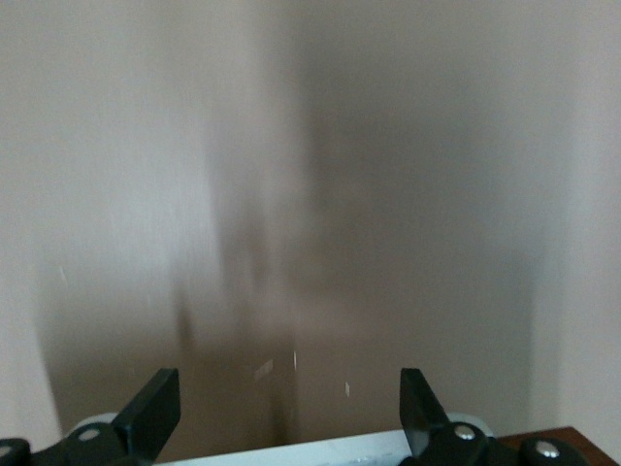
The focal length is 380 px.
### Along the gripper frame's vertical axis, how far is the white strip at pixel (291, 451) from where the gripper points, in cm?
down by 1.9cm

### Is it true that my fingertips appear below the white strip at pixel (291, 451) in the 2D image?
no

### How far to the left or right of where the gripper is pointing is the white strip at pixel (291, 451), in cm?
right by 0.2cm

